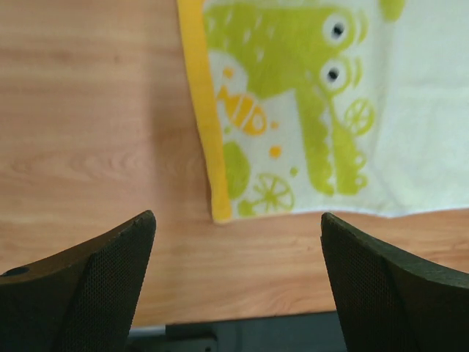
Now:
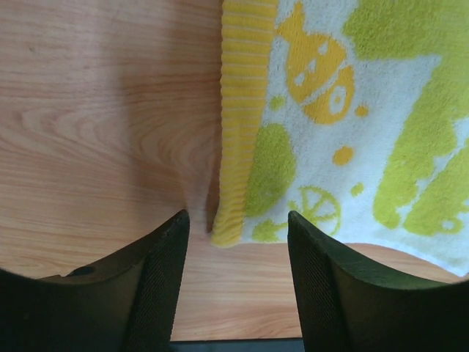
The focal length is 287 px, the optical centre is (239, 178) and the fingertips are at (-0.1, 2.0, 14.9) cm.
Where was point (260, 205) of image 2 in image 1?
[237, 191]
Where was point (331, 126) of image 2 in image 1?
[261, 136]
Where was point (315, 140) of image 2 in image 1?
[255, 146]
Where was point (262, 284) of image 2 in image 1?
[261, 257]
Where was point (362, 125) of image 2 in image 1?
[278, 132]
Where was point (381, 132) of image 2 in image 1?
[290, 134]
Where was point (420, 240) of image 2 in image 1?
[353, 199]
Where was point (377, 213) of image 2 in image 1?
[316, 186]
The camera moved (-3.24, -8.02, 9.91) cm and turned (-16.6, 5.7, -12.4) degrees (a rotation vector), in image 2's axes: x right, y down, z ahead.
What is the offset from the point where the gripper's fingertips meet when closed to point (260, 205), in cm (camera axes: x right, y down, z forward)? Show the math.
In image 1: (237, 191)
Lens distortion: small
Without the rotation = (237, 191) rotated by (16.6, -5.7, 12.4) degrees = (214, 103)
Parallax in y = 103 - 205 = -102 px
Pixels from centre = 103 - 178 = -75 px
Depth = (focal length × move down - pixels from centre × move ahead) / parallax = (287 × (-8.02) - (-75) × 9.91) / (-102) = (-2301.74 - (-743.25)) / (-102) = -1558.49 / (-102) = 15.3 cm
Right of the camera = (x - centre x) × depth / focal length = (260 - 239) × 15.3 / 287 = 1.1 cm
Down from the camera = (y - centre y) × depth / focal length = (205 - 178) × 15.3 / 287 = 1.4 cm
From the fingertips = (right, down, depth) - fingertips = (1.1, 1.4, 15.3) - (-0.1, 2.0, 14.9) = (1.2, -0.6, 0.4) cm
Between the fingers? maybe
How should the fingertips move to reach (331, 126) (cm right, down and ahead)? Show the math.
In image 1: (261, 136)
Lens distortion: small
Without the rotation = (261, 136) rotated by (16.6, -5.7, 12.4) degrees = (252, 49)
Parallax in x = 252 - 331 = -79 px
Pixels from centre = 252 - 239 = 13 px
Depth = (focal length × move right - pixels from centre × move ahead) / parallax = (287 × (-3.24) - 13 × 9.91) / (-79) = (-929.88 - 128.83) / (-79) = -1058.71 / (-79) = 13.4 cm
Right of the camera = (x - centre x) × depth / focal length = (331 - 239) × 13.4 / 287 = 4.3 cm
Down from the camera = (y - centre y) × depth / focal length = (126 - 178) × 13.4 / 287 = -2.4 cm
From the fingertips = (right, down, depth) - fingertips = (4.3, -2.4, 13.4) - (-0.1, 2.0, 14.9) = (4.4, -4.4, -1.5) cm
Between the fingers? no
